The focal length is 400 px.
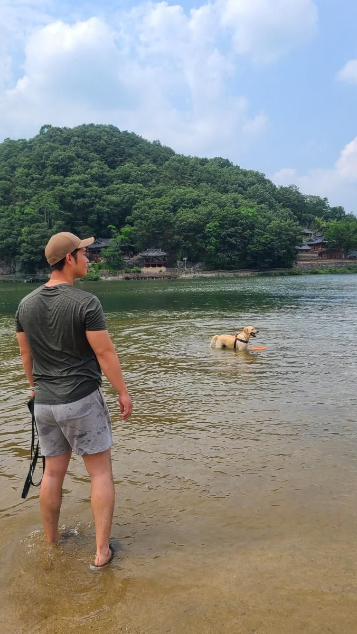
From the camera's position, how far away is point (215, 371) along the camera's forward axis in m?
8.58

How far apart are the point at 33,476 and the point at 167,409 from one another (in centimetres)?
232

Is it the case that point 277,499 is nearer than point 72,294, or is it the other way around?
point 72,294

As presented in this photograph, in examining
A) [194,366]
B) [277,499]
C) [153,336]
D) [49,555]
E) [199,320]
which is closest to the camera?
[49,555]

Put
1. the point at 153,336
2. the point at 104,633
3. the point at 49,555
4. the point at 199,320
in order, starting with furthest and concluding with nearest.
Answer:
the point at 199,320
the point at 153,336
the point at 49,555
the point at 104,633

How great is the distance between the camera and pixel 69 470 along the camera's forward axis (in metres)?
4.42

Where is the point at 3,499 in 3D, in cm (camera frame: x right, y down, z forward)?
(-165, 172, 384)

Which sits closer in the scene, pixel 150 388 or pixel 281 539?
pixel 281 539

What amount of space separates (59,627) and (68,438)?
1065mm

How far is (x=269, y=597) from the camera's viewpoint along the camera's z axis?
2.49m

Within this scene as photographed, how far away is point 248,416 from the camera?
5.82 meters

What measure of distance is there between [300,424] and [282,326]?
9.56m

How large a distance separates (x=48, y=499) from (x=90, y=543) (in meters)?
0.51

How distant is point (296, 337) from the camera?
1225cm

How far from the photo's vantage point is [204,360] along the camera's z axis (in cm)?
962

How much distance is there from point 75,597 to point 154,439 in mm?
2621

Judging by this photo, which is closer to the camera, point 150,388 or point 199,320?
point 150,388

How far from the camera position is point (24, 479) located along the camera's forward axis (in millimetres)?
4255

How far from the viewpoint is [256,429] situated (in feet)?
17.5

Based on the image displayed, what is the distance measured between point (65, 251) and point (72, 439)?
1.32 meters

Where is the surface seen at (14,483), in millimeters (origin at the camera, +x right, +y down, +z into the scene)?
(-1670, 1702, 4138)

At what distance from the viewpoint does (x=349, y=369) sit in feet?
26.9

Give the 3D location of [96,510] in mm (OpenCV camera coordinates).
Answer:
(-578, 1371, 2869)
